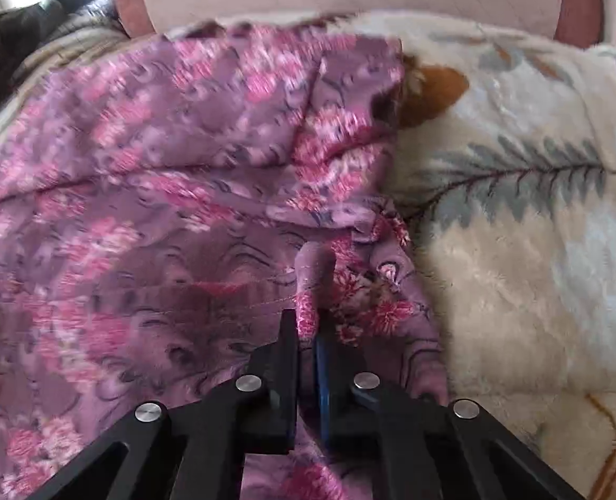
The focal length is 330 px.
**Question:** how far away is the point at (91, 434) from the camera in this shot
A rough figure will do. Tell me briefly.
**Answer:** 10 cm from the camera.

**Question:** From where this photo was taken, how far away is the blanket at (532, 216)? A rough figure will do. Answer in a sentence.
**Answer:** The blanket at (532, 216) sits about 14 cm away.

**Question:** How far would I have to move to get from the point at (390, 362) to the blanket at (532, 216) in a straight line? A rough figure will do. Tell me briefly.
**Answer:** About 11 cm.

**Question:** how much behind the point at (66, 380) is the point at (77, 76)
A rough figure will do. Tell me briefly.
**Answer:** Just about 14 cm.

**Question:** Camera-wise, the point at (390, 362) or the point at (327, 178), which is closer? Tell me briefly.
**Answer:** Should be the point at (390, 362).

